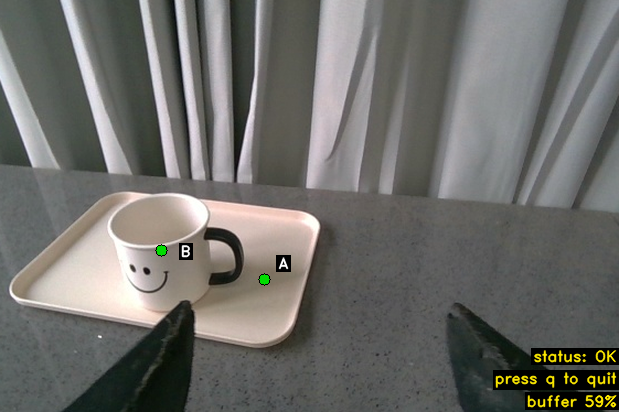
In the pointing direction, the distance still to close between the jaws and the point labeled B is 237 mm.
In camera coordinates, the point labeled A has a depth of 475 mm.
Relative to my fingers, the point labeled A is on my left.
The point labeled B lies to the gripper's left.
